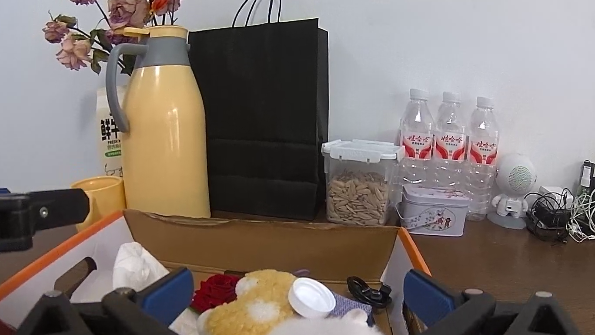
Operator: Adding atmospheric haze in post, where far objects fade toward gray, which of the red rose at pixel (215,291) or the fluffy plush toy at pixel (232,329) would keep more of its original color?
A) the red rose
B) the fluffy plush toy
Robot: B
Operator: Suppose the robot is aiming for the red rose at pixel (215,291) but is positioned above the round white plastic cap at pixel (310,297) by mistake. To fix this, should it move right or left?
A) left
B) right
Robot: A
